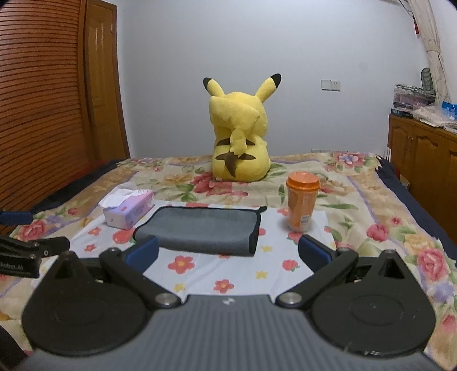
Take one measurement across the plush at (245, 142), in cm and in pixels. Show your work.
Actual size ≈ 36.2 cm
Opposite edges: (243, 92), (248, 182)
Size in the image = √((248 - 243)² + (182 - 92)²) = 90 px
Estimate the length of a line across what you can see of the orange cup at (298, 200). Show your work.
Actual size ≈ 14.5 cm
Opposite edges: (291, 229), (306, 172)
Size in the image = √((306 - 291)² + (229 - 172)²) = 59 px
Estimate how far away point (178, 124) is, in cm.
187.0
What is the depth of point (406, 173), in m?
1.23
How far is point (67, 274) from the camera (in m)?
0.07
